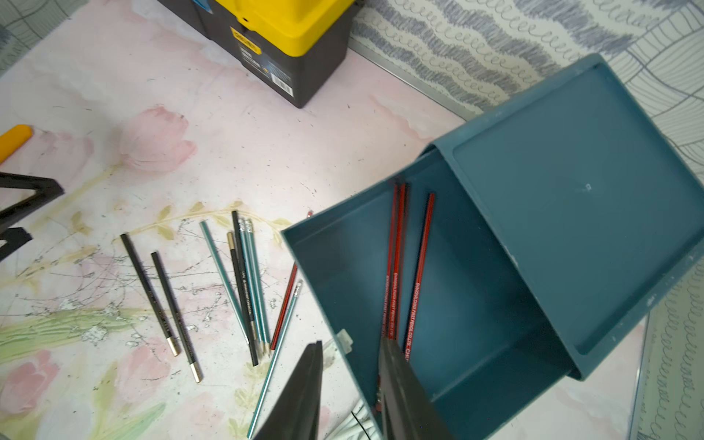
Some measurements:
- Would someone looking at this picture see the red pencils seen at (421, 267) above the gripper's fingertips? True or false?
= true
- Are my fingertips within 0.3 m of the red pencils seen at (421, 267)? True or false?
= true
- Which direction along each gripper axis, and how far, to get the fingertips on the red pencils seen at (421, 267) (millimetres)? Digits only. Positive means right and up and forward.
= [+68, -58, +128]
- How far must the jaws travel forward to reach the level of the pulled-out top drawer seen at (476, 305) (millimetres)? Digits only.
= 115
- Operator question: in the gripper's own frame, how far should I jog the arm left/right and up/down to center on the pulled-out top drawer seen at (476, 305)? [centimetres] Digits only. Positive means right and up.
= [+12.2, -9.2]
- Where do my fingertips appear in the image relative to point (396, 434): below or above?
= above
